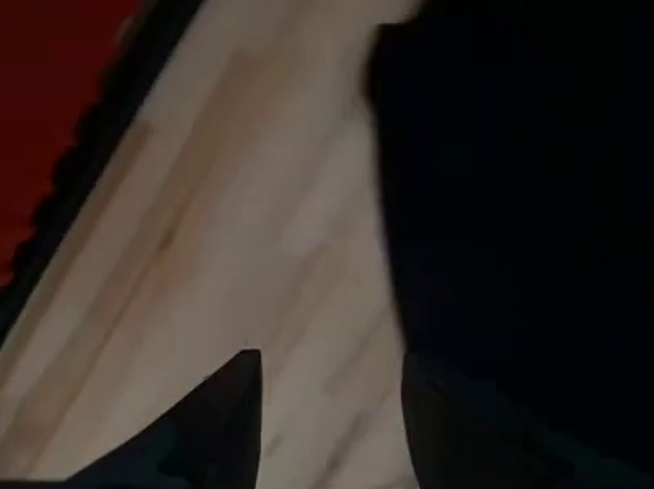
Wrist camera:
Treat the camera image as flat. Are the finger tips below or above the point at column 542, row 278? below
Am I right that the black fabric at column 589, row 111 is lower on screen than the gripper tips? no
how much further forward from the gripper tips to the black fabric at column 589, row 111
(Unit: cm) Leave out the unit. 26.7
